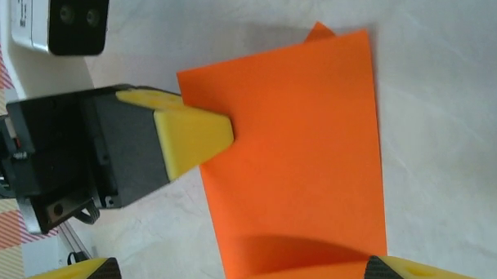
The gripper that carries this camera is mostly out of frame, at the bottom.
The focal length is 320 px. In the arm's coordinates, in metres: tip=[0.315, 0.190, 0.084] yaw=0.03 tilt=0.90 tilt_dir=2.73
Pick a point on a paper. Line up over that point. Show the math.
Paper: pixel (298, 161)
Spot straight below the gripper: (369, 217)
Gap right in the picture ~ -0.031 m
Gap up in the picture ~ 0.023 m
Picture right, in the arm's axes = (cos(yaw), sin(yaw)) = (cos(0.03), sin(0.03)) = (1.000, 0.030)
Picture up, in the arm's axes = (-sin(yaw), cos(yaw)) = (-0.030, 1.000)
Move = gap right * picture right + gap up * picture up = -0.031 * (1.000, 0.030) + 0.023 * (-0.030, 1.000) = (-0.032, 0.022) m
Goal = tip + move = (0.315, 0.190) + (-0.032, 0.022) = (0.283, 0.212) m
Distance to move = sqrt((-0.032)**2 + 0.022**2) = 0.039 m
Lined up already (within 0.02 m)? 0.039 >= 0.02, so no
